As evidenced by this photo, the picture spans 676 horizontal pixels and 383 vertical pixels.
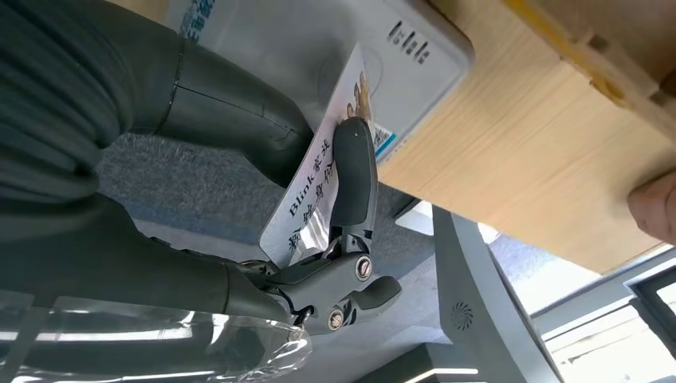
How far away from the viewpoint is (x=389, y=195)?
136.4 cm

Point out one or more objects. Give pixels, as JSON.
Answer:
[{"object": "ID card", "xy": [319, 187]}]
